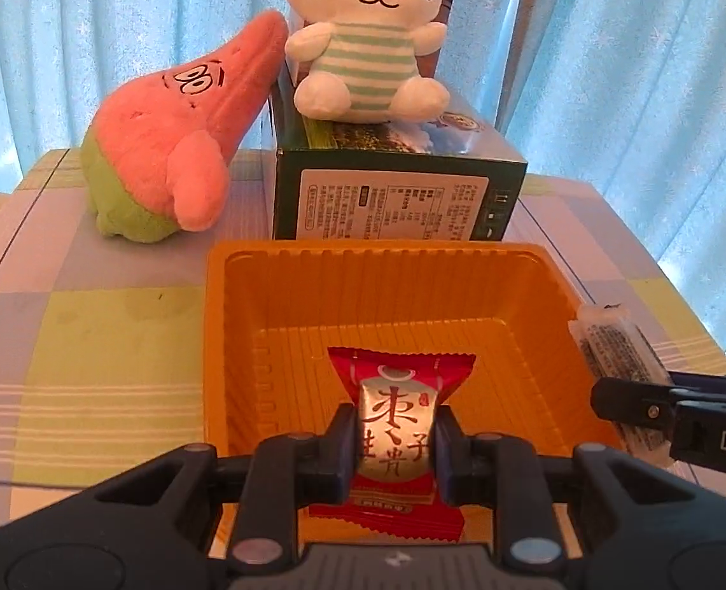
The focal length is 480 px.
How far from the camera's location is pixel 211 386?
0.24 metres

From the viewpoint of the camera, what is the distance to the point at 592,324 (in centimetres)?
20.8

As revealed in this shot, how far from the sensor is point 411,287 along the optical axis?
367mm

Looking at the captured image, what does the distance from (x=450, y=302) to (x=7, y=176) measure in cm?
101.1

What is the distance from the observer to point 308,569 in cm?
5.6

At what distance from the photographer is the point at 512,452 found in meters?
0.09

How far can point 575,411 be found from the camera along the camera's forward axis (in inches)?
12.50

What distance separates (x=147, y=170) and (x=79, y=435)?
21.1 cm

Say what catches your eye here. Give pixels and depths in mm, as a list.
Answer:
- white plush rabbit [371, 19]: 296 mm
- green box [397, 203]: 366 mm
- orange plastic tray [231, 344]: 283 mm
- red snack packet [400, 375]: 149 mm

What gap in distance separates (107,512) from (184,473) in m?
0.02

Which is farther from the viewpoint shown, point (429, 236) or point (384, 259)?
point (429, 236)

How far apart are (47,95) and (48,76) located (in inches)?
1.52

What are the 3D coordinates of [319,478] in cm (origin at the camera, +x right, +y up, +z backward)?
(-0.9, -3.7, -9.2)

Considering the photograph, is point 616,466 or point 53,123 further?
point 53,123

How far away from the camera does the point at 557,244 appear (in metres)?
0.52

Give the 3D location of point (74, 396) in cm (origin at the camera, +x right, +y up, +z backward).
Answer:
(-20.6, -7.0, -28.7)

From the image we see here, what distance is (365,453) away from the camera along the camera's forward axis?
0.14 metres

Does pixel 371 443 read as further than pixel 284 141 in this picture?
No
